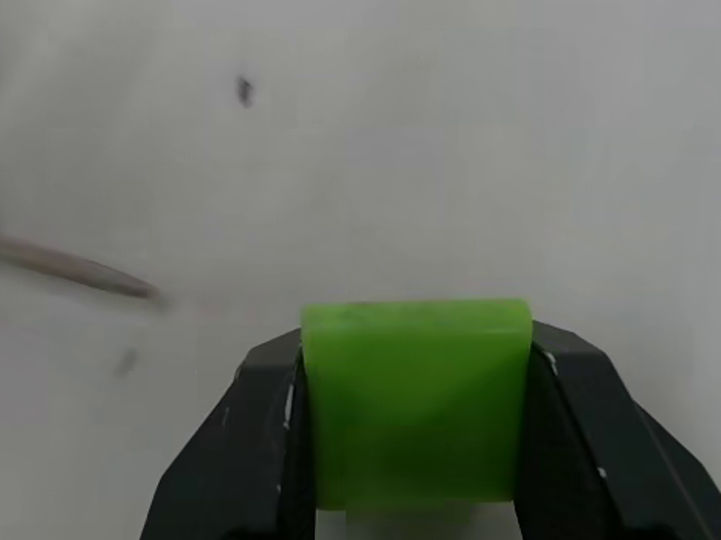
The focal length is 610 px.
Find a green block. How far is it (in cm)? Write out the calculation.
Position in the image: (416, 385)
Edges: (416, 303), (422, 506)
Apparent span = sqrt((422 - 416)**2 + (506 - 303)**2) = 203 px
Real span ~ 2.8 cm
Distance from the camera = focal length * real span / apparent span = 610 * 2.8 / 203 = 8.4 cm
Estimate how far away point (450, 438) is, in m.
0.081
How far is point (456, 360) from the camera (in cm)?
7.8
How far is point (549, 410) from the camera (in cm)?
7.1
